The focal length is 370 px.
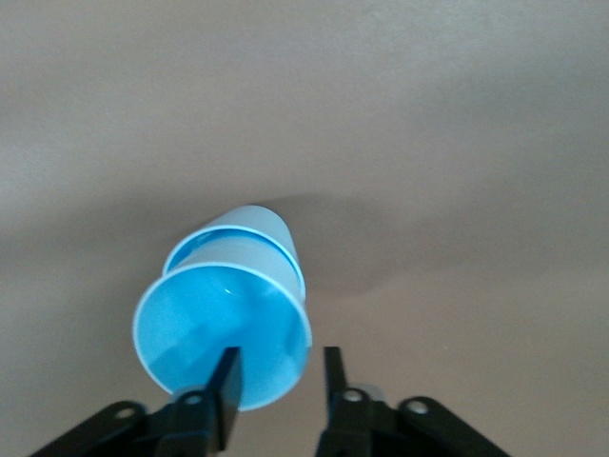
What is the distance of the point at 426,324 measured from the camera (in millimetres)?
294

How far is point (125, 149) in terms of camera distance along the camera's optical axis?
0.249m

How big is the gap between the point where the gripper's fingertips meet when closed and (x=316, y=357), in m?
0.147

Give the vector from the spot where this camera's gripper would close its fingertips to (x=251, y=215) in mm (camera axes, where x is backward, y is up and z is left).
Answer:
(-62, 69, 23)

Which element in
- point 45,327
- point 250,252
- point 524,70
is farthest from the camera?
point 45,327

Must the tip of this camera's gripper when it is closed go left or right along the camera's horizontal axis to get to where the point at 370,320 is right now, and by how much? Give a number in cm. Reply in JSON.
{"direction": "right", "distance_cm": 6.1}

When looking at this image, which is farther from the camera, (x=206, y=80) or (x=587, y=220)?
(x=587, y=220)

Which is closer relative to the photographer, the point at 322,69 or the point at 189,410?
the point at 189,410

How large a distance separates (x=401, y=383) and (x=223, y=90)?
0.268 meters

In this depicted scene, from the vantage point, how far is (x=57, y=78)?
23.5cm

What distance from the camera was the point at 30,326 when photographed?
11.50 inches

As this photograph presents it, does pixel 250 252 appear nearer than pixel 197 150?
Yes

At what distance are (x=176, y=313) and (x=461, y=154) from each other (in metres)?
0.208

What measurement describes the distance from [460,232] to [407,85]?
0.366 ft

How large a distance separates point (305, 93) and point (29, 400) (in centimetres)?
34.3

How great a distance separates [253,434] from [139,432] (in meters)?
0.255

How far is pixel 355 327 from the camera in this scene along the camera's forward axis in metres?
0.294

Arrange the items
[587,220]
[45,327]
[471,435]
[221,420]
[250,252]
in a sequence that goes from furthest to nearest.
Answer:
1. [45,327]
2. [587,220]
3. [250,252]
4. [221,420]
5. [471,435]

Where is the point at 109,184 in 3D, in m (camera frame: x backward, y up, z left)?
(-0.257, 0.032, 0.138)

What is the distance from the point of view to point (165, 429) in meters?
0.105

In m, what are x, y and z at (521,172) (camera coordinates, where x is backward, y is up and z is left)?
(-0.256, 0.040, -0.150)

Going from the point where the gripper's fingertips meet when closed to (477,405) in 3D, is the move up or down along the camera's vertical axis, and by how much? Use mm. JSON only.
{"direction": "down", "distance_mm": 93}

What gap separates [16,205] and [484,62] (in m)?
0.335

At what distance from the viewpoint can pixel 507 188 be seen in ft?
0.851

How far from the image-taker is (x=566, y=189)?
0.260 meters

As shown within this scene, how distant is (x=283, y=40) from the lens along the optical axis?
23.0 centimetres

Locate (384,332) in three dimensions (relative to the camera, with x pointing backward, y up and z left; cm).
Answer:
(-29.6, -8.3, -6.3)
